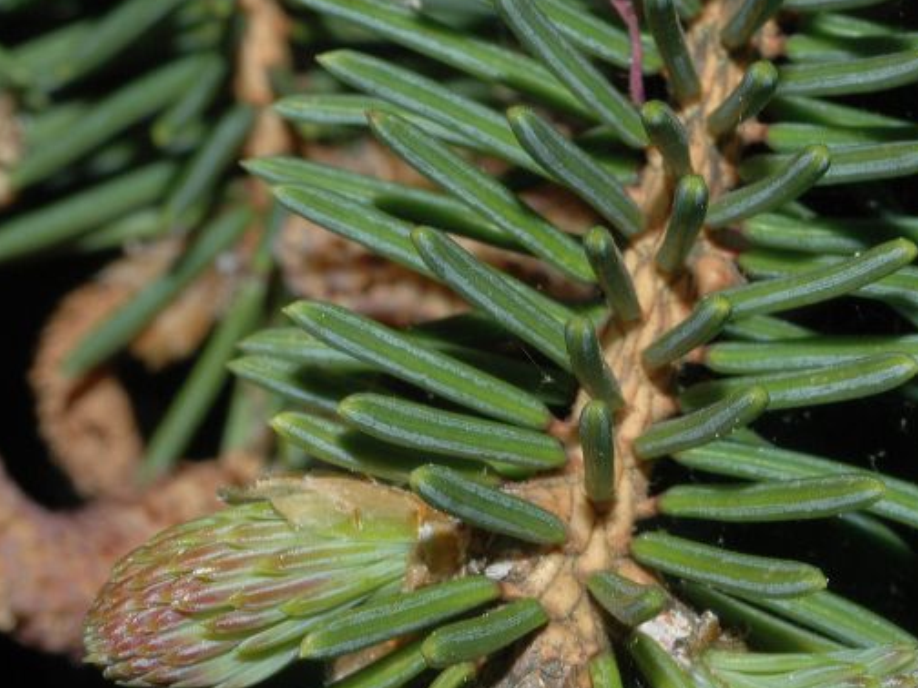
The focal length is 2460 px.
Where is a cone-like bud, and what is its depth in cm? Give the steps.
Position in the image: (259, 581)
Edge pixels: (88, 650), (434, 512)
Apparent size = √((434 - 88)² + (650 - 512)²) = 373 px
Physical size ≈ 1.7 cm
Distance from the camera = focal length × physical size / apparent size = 2460 × 1.7 / 373 = 11.2 cm
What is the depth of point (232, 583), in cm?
11.1
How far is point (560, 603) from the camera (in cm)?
11.3
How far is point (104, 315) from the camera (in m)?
0.140
